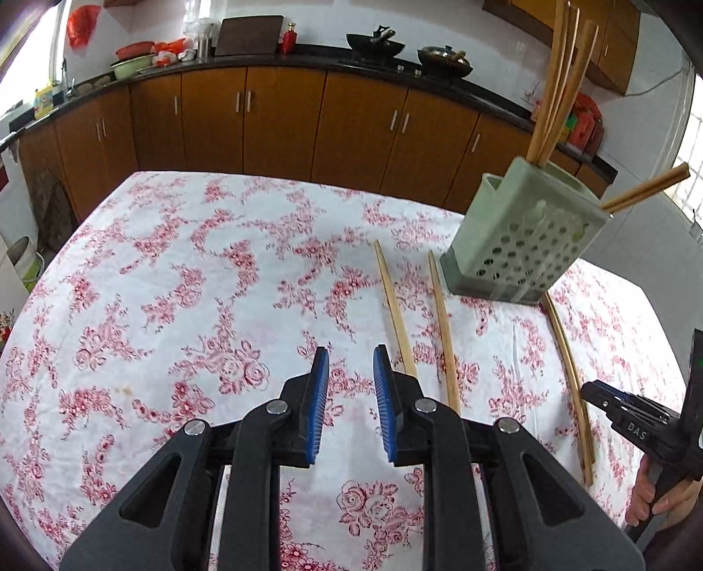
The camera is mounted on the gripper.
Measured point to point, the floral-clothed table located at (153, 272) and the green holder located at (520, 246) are 318 millimetres apart.
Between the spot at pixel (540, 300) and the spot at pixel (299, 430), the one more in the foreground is the spot at pixel (299, 430).
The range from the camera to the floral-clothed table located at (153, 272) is 192 millimetres.
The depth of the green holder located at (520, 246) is 202 millimetres.
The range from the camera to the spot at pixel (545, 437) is 158 millimetres.
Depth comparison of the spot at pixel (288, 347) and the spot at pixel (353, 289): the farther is the spot at pixel (353, 289).
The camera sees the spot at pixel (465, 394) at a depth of 179 millimetres.
